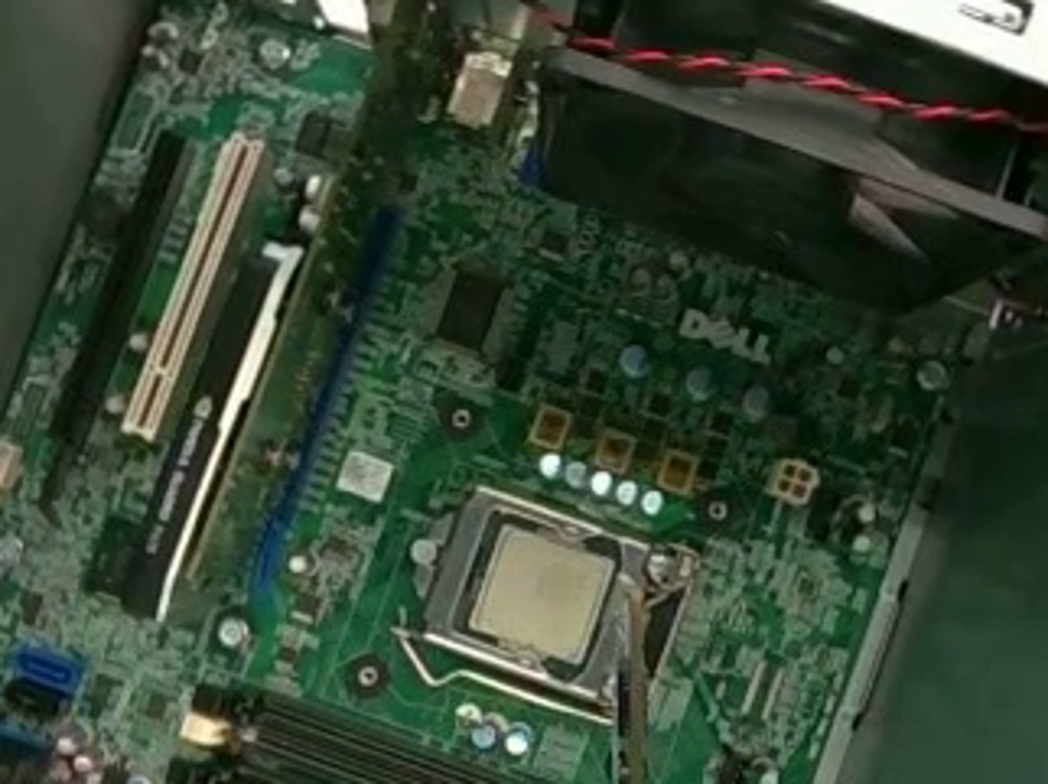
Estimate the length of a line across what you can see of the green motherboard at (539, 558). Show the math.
Real size ≈ 24.8 cm
Edge pixels: (26, 353), (857, 686)
Apparent size = √((857 - 26)² + (686 - 353)²) = 895 px
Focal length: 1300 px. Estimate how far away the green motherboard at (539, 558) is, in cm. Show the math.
Distance from the camera = focal length · real size / apparent size = 1300 · 24.8 / 895 = 36.0 cm
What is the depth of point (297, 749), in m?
0.348
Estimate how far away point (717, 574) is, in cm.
35.5
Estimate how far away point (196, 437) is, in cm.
28.6
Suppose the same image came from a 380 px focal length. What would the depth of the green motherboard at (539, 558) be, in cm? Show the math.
Distance from the camera = focal length · real size / apparent size = 380 · 24.8 / 895 = 10.5 cm
